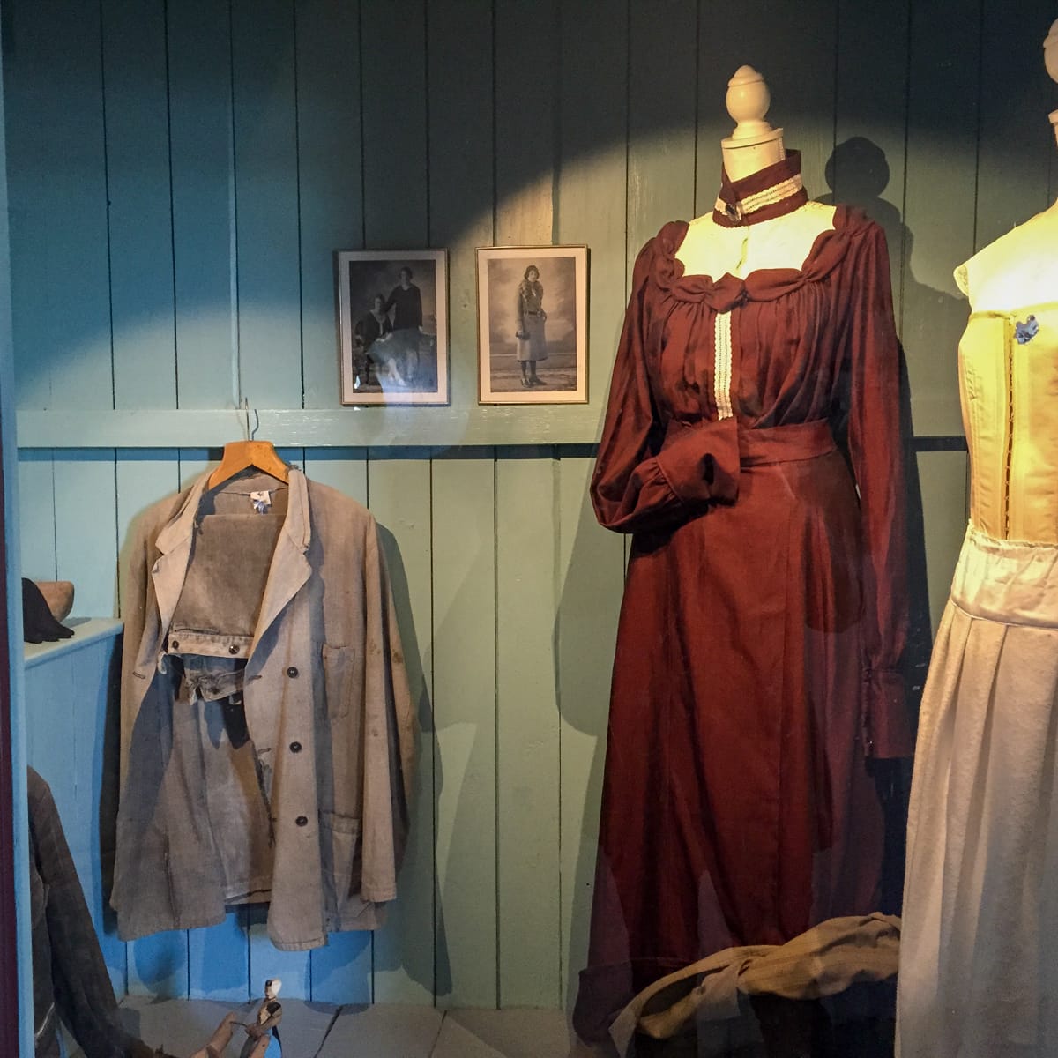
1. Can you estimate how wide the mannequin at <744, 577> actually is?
0.4 m
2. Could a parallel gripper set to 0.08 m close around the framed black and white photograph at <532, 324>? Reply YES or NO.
NO
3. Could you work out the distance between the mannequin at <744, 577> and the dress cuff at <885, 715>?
0.3 m
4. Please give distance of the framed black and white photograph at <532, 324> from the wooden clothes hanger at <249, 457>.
0.5 m
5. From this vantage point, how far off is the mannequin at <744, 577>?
2.3 m
